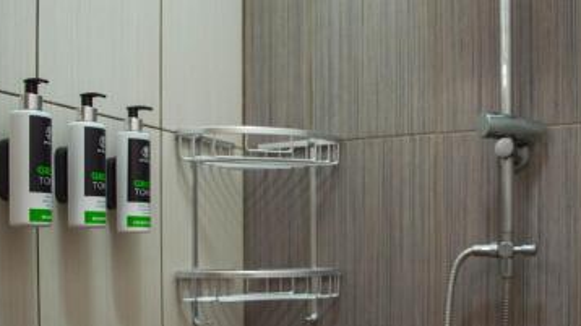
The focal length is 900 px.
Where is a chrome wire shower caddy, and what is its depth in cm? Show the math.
Pixel: (257, 159)
Edge pixels: (257, 127), (257, 300)
Apparent size = 300 - 127 = 173 px
Real size ~ 31.9 cm
Depth = focal length * real size / apparent size = 900 * 31.9 / 173 = 166.0 cm
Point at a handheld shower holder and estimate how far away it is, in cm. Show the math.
Pixel: (510, 135)
Edge pixels: (479, 117), (529, 145)
Apparent size = sqrt((529 - 479)**2 + (145 - 117)**2) = 57 px
Real size ~ 9.2 cm
Depth = focal length * real size / apparent size = 900 * 9.2 / 57 = 145.3 cm
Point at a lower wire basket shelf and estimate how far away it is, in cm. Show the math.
Pixel: (258, 284)
Edge pixels: (177, 286), (339, 284)
Apparent size = sqrt((339 - 177)**2 + (286 - 284)**2) = 162 px
Real size ~ 30.0 cm
Depth = focal length * real size / apparent size = 900 * 30.0 / 162 = 166.7 cm
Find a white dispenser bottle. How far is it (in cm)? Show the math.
Pixel: (31, 161)
Edge pixels: (30, 224), (31, 78)
Apparent size = sqrt((31 - 30)**2 + (224 - 78)**2) = 146 px
Real size ~ 19.8 cm
Depth = focal length * real size / apparent size = 900 * 19.8 / 146 = 122.1 cm
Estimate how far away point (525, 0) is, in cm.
151.6
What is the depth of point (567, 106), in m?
1.494
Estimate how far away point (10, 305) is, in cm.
127.0
